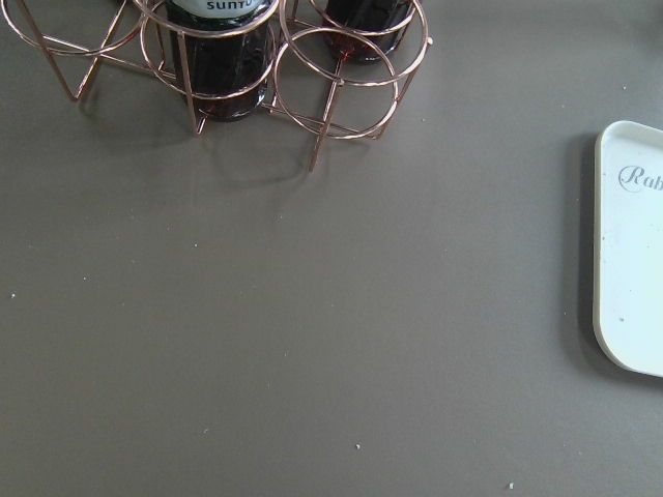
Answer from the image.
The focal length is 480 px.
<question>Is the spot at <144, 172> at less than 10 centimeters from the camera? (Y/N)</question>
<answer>N</answer>
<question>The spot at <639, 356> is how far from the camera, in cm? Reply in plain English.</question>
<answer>It's 38.3 centimeters away.</answer>
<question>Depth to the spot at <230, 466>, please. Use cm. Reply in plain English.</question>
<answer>It's 30.7 centimeters away.</answer>
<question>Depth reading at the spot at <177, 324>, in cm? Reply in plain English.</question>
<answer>Approximately 32.4 centimeters.</answer>
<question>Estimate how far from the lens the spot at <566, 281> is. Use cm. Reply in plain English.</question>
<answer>39.0 centimeters, roughly.</answer>
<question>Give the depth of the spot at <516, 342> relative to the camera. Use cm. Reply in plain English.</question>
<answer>Roughly 36.8 centimeters.</answer>
